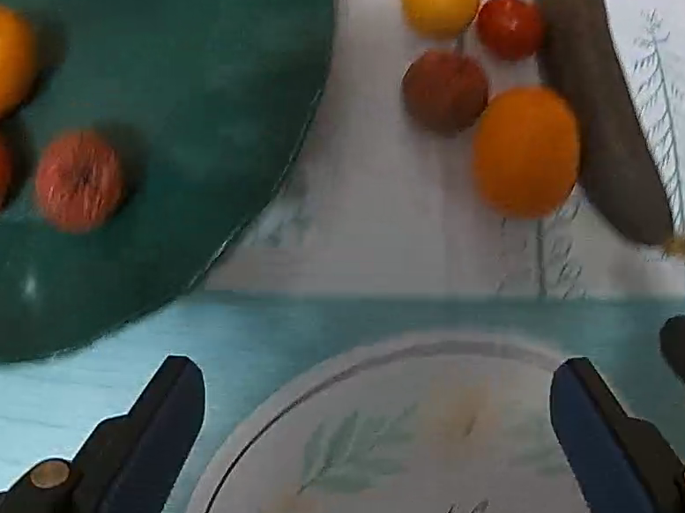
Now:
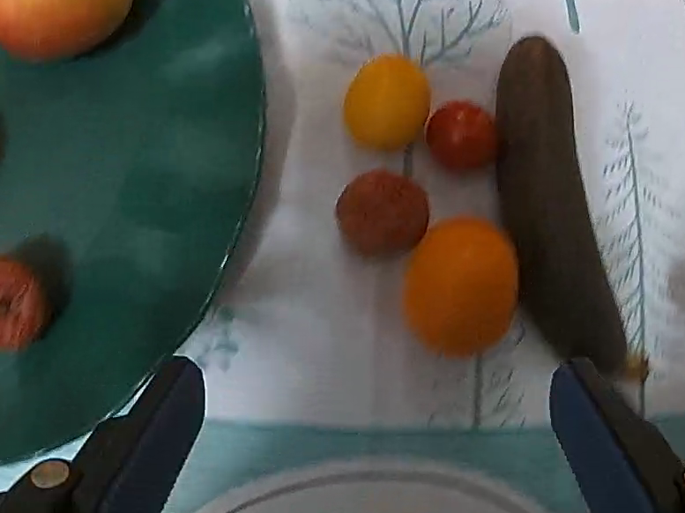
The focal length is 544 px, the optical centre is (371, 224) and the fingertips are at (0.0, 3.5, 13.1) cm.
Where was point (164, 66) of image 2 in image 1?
out of view
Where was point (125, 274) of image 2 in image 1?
[201, 151]
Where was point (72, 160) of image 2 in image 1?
[140, 52]
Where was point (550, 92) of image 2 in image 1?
out of view
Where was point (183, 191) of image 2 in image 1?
[256, 70]
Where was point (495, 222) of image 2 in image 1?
[551, 94]
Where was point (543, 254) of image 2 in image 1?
[591, 130]
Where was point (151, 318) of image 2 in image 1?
[228, 191]
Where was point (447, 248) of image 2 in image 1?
[511, 114]
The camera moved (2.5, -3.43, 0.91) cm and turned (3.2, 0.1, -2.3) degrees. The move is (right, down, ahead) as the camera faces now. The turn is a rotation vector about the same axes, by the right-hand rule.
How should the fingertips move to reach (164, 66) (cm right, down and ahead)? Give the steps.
Match in image 1: out of view, so can't triangulate
Depth ≈ 19.3 cm
Right of the camera ≈ -8.0 cm
Down from the camera ≈ -6.1 cm
Offset = (right, down, depth) - fingertips = (-8.0, -6.1, 19.3) - (0.0, 3.5, 13.1) = (-8.0, -9.6, 6.2) cm
Would the fingertips close on that exact spot? no
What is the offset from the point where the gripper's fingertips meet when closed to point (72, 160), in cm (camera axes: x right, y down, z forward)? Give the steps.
Match in image 1: (140, 52)
Lens distortion: too large to triangulate
Depth ≈ 17.9 cm
Right of the camera ≈ -11.1 cm
Down from the camera ≈ -2.4 cm
Offset = (right, down, depth) - fingertips = (-11.1, -2.4, 17.9) - (0.0, 3.5, 13.1) = (-11.1, -5.9, 4.8) cm
Would the fingertips close on that exact spot? no
